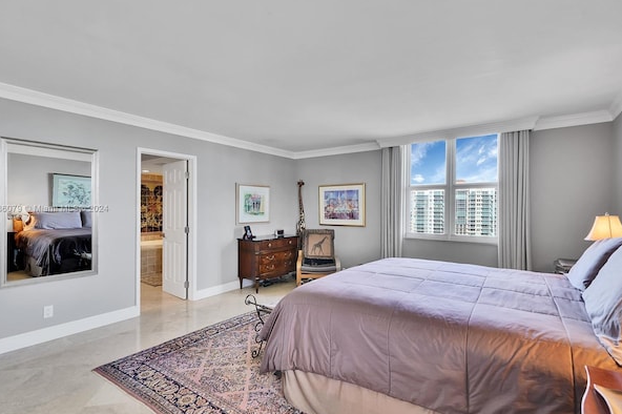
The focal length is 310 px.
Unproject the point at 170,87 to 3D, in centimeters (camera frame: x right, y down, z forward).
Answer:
(-132, -112, 295)

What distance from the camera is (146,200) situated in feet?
26.0

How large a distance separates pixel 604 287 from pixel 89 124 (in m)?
4.68

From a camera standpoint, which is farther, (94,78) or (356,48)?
(94,78)

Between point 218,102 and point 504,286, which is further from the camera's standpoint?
point 218,102

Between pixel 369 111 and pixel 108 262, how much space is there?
3573 millimetres

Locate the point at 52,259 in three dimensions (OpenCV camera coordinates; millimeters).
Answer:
(-2716, 546, 3266)

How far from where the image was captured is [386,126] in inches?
173

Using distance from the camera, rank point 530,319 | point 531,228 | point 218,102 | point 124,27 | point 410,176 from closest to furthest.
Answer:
1. point 530,319
2. point 124,27
3. point 218,102
4. point 531,228
5. point 410,176

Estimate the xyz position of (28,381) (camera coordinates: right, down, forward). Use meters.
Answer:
(-2.21, 1.37, 2.43)

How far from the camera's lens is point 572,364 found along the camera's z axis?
135cm

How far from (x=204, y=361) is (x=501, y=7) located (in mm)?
3364

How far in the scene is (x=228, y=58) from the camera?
2379 mm

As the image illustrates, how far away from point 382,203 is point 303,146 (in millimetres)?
1796

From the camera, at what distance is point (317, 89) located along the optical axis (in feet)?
9.93

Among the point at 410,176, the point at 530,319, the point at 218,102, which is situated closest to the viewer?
the point at 530,319

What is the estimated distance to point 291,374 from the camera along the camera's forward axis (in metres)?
2.15

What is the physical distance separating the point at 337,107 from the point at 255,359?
2726mm

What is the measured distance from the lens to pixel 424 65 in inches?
99.2

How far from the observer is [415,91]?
309cm

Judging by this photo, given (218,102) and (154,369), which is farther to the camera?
(218,102)

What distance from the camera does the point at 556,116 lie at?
3.84 m

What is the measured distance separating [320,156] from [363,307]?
4420 millimetres
